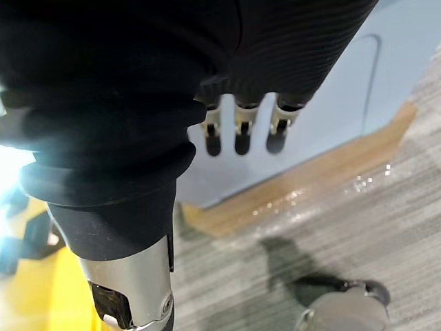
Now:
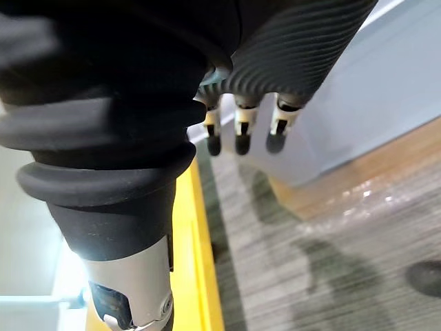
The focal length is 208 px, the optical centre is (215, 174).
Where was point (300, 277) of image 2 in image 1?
[209, 293]
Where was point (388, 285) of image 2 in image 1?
[278, 297]
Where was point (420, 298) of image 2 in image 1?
[302, 310]
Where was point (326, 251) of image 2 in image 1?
[232, 266]
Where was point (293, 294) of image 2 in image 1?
[202, 309]
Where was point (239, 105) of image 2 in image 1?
on the gripper
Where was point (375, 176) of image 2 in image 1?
[275, 199]
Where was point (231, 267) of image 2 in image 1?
hidden
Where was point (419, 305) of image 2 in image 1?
[301, 316]
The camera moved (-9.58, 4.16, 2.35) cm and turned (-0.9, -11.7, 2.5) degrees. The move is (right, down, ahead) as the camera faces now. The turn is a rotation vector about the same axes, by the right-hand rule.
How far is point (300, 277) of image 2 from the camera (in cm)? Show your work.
Same point in image 1: (209, 293)
Lens distortion: small
With the camera's turn undone = (209, 293) rotated by (0.9, 11.7, -2.5) degrees = (257, 290)
Shift in x = 257 − 300 = -43 px
Pixels from centre = 257 − 215 = 42 px
Depth = (focal length × move right − pixels from centre × move ahead) ÷ shift = (208 × (-9.58) − 42 × 2.35) ÷ (-43) = (-1992.64 − 98.7) ÷ (-43) = -2091.34 ÷ (-43) = 48.6 cm
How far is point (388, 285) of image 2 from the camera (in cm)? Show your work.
Same point in image 1: (278, 297)
Lens distortion: small
With the camera's turn undone = (278, 297) rotated by (0.9, 11.7, -2.5) degrees = (333, 300)
Shift in x = 333 − 388 = -55 px
Pixels from centre = 333 − 215 = 118 px
Depth = (focal length × move right − pixels from centre × move ahead) ÷ shift = (208 × (-9.58) − 118 × 2.35) ÷ (-55) = (-1992.64 − 277.3) ÷ (-55) = -2269.94 ÷ (-55) = 41.3 cm
